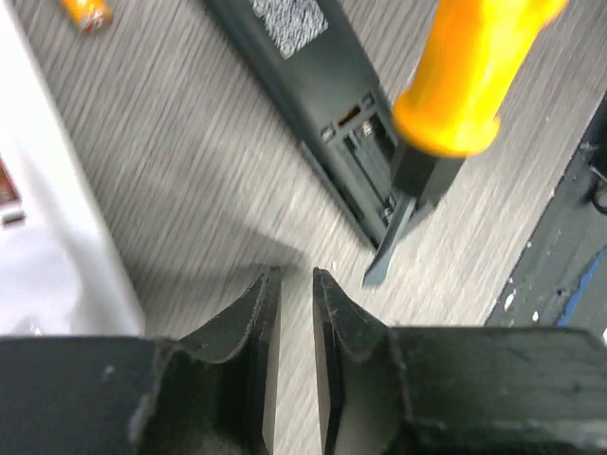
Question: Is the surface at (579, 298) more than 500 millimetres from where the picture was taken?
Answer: No.

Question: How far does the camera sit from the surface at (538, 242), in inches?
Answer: About 8.3 inches.

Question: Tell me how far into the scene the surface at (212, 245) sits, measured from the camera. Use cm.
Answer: About 14.2 centimetres.

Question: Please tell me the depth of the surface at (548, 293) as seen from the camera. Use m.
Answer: About 0.224 metres.

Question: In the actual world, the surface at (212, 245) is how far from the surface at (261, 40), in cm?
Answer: About 7.4 centimetres.

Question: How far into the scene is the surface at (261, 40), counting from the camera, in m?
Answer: About 0.118 metres.

